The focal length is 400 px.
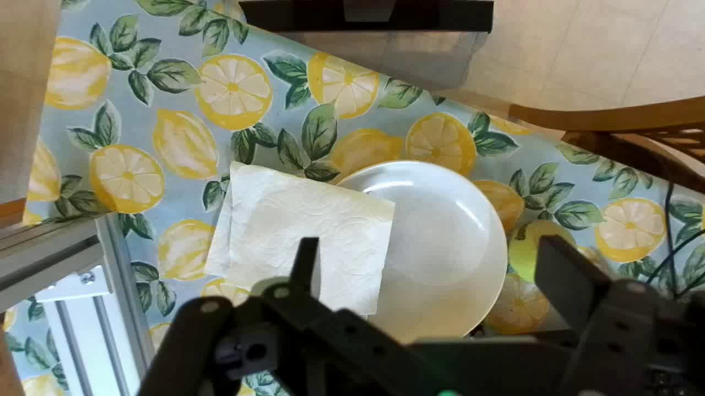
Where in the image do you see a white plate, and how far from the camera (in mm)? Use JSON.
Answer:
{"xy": [441, 236], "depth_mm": 434}

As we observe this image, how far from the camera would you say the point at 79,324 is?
410mm

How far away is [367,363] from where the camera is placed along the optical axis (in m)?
0.081

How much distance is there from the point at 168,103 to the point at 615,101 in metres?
1.252

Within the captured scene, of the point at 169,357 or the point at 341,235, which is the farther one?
the point at 341,235

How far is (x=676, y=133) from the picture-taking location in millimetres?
622

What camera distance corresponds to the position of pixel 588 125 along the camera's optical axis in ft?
2.450

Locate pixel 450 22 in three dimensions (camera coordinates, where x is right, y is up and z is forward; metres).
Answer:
(0.252, 0.466, 1.058)

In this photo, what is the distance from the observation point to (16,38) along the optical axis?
117.6cm

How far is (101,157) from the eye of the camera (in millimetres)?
413

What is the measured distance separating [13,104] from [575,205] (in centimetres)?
151.7

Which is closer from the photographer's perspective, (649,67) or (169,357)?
(169,357)

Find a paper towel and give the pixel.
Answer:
(309, 231)

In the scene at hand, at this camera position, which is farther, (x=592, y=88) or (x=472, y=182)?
(x=592, y=88)

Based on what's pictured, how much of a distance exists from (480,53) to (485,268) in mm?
896

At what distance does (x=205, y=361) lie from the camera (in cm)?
8.7

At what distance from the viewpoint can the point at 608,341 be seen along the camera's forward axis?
0.283ft

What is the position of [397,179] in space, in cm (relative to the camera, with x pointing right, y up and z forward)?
(4.4, 2.2, 40.7)

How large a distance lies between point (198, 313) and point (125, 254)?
38.8cm
